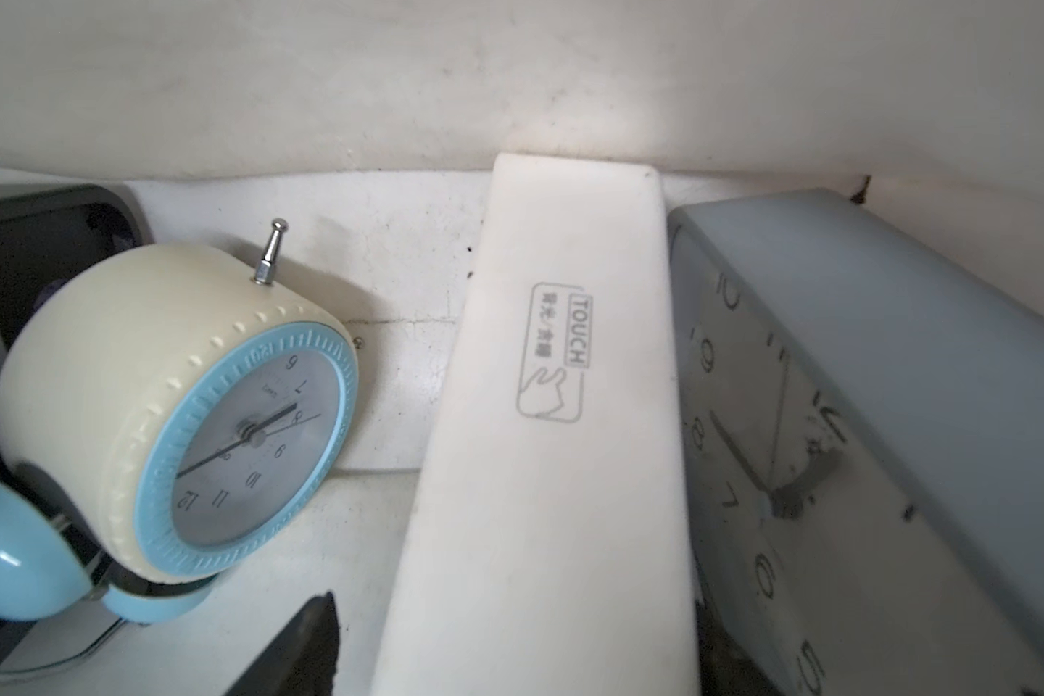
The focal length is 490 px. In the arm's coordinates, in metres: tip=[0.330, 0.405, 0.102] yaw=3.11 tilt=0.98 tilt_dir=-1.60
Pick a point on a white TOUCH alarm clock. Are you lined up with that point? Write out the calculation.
White TOUCH alarm clock: pixel (554, 428)
Going straight down, the gripper lands at: (500, 618)
Gap right in the picture ≈ 0.010 m
Gap up in the picture ≈ 0.029 m
Picture right, in the arm's axes = (cos(yaw), sin(yaw)) = (cos(3.11), sin(3.11)) = (-1.000, 0.032)
Picture up, in the arm's axes = (-sin(yaw), cos(yaw)) = (-0.032, -1.000)
Move = gap right × picture right + gap up × picture up = 0.010 × (-1.000, 0.032) + 0.029 × (-0.032, -1.000) = (-0.011, -0.029) m
New position = tip + move = (0.330, 0.405) + (-0.011, -0.029) = (0.319, 0.376) m
Distance to move = √((-0.011)² + (-0.029)²) = 0.031 m
Lined up (within 0.02 m)? 0.031 ≥ 0.02, so no
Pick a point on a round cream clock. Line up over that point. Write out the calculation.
Round cream clock: pixel (119, 367)
Going straight down, the gripper lands at: (500, 618)
Gap right in the picture ≈ -0.090 m
Gap up in the picture ≈ 0.048 m
Picture right, in the arm's axes = (cos(yaw), sin(yaw)) = (cos(3.11), sin(3.11)) = (-1.000, 0.032)
Picture up, in the arm's axes = (-sin(yaw), cos(yaw)) = (-0.032, -1.000)
Move = gap right × picture right + gap up × picture up = -0.090 × (-1.000, 0.032) + 0.048 × (-0.032, -1.000) = (0.088, -0.051) m
New position = tip + move = (0.330, 0.405) + (0.088, -0.051) = (0.418, 0.354) m
Distance to move = √(0.088² + (-0.051)²) = 0.102 m
Lined up before the move (within 0.02 m)? 0.102 ≥ 0.02, so no
